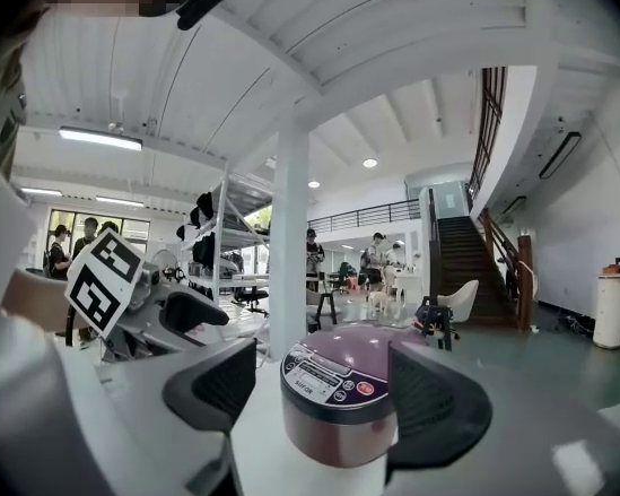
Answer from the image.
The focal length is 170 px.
1. What's the distance to the cooker at <339, 409> from the camera position, in m?
0.16
2. Q: distance between the cooker at <339, 409> and the spot at pixel <453, 205>, in m?
6.45
3. Checking: how far is the spot at pixel <224, 179> from the spot at pixel <470, 320>, in m?
3.74
4. Camera-to-spot at pixel <453, 310> range, in m?
0.80
5. I'd like the distance from the camera to the spot at pixel <453, 205>. (Unit: m)
4.39
